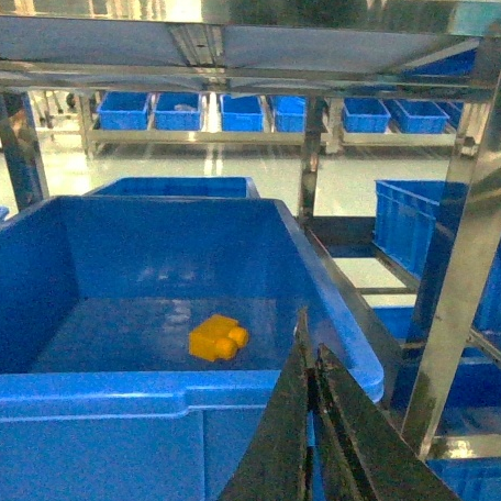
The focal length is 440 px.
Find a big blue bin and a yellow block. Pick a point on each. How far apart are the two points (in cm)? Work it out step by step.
Big blue bin: at (130, 390), depth ≈ 23.5 cm
Yellow block: at (218, 336), depth ≈ 55.6 cm
Difference in the image plane ≈ 2.8 cm
Depth difference = 55.6 − 23.5 = 32.1 cm
Total distance = √(difference in the image plane² + depth difference²) = √(2.8² + 32.1²) = 32.2 cm
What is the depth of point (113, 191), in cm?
99.8
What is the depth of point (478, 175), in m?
0.317
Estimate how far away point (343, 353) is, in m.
0.294
